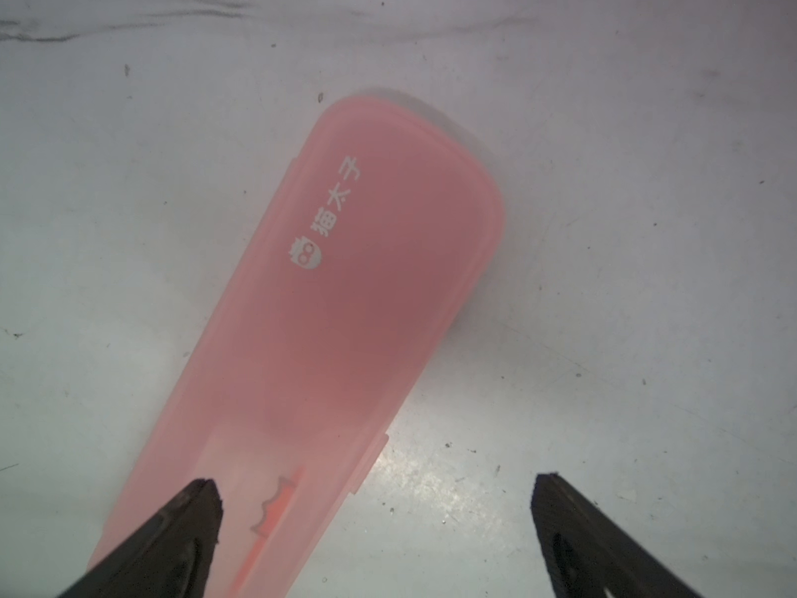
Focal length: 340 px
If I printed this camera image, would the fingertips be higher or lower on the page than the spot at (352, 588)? In the camera image, the fingertips appear higher than the spot at (352, 588).
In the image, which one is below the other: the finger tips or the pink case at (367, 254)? In the image, the finger tips are below the pink case at (367, 254).
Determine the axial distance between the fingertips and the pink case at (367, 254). Looking down the gripper's axis, the fingertips are behind the pink case at (367, 254) by 0.057 m.
